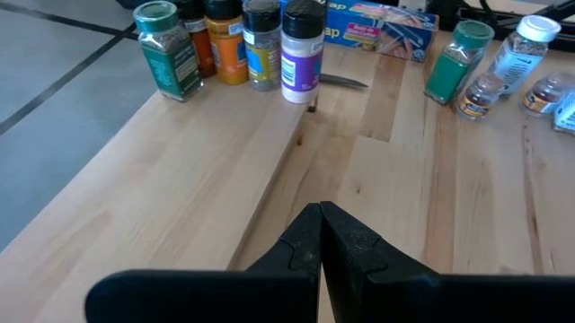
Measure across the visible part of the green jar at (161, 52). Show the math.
Physical size: about 5.6 cm
Edge pixels: (145, 59), (191, 40)
Apparent size = sqrt((191 - 145)^2 + (59 - 40)^2) = 50 px
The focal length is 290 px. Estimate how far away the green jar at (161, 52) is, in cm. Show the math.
Distance from the camera = focal length * physical size / apparent size = 290 * 5.6 / 50 = 32.5 cm
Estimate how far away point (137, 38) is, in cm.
194.4
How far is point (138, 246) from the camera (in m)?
0.260
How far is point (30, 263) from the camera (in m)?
0.252
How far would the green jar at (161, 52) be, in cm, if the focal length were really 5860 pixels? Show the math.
Distance from the camera = focal length * physical size / apparent size = 5860 * 5.6 / 50 = 656.3 cm
